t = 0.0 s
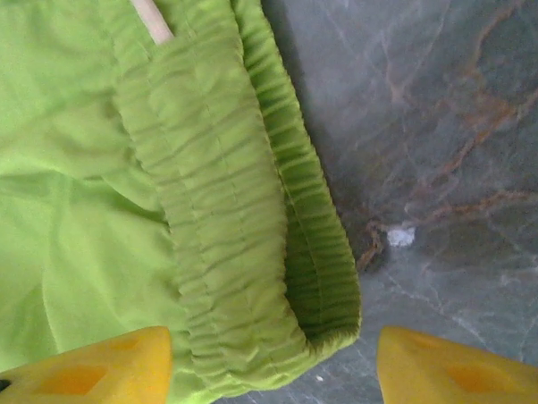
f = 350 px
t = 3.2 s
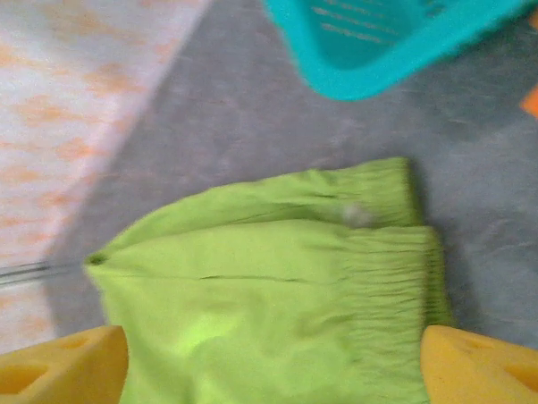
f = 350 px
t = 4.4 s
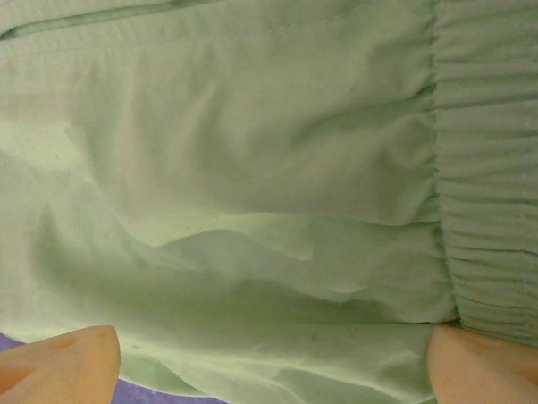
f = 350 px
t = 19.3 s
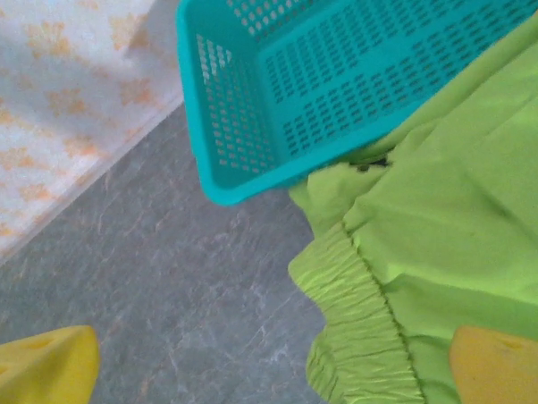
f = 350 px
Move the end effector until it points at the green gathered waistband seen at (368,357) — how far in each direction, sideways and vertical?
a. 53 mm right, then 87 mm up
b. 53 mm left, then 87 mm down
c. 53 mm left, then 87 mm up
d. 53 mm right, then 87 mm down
d

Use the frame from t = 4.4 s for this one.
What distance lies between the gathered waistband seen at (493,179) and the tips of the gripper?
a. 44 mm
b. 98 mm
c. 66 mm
c

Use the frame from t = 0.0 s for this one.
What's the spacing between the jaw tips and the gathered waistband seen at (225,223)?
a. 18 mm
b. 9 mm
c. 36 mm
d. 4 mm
c

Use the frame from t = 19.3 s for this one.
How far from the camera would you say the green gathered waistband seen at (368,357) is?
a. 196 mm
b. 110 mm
a

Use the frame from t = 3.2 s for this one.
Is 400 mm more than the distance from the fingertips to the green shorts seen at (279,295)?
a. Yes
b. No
a

